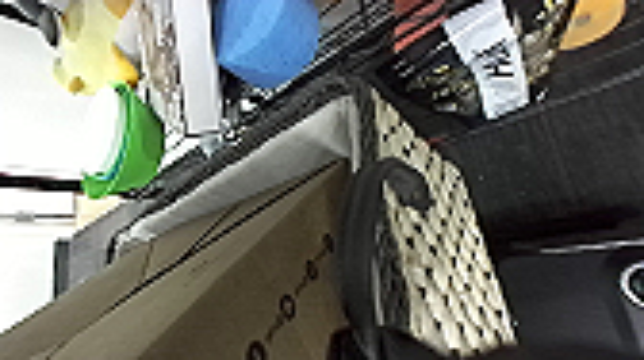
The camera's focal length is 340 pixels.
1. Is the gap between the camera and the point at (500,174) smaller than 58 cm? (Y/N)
N
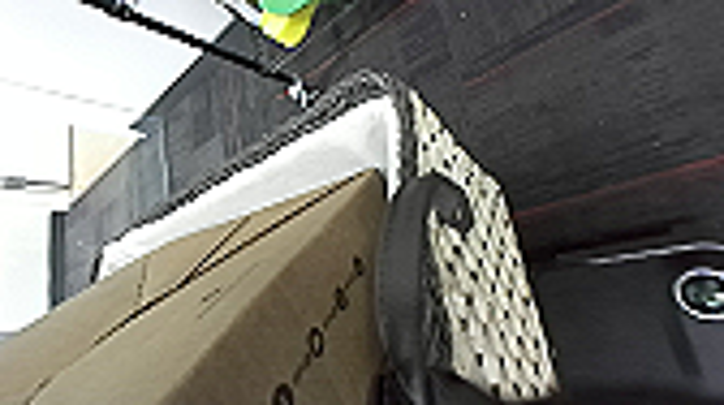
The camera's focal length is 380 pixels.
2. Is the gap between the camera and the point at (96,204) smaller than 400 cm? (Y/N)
Y
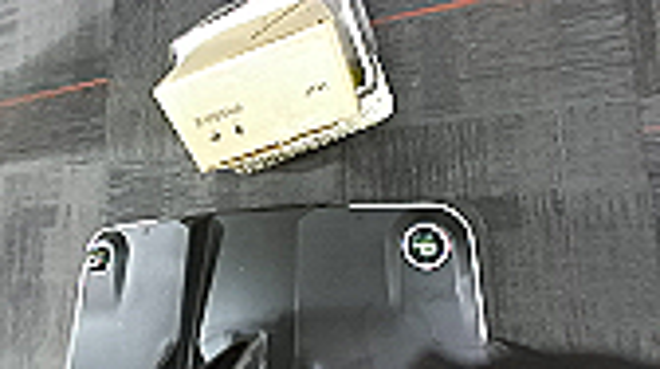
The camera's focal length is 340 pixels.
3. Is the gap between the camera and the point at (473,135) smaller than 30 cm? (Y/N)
N
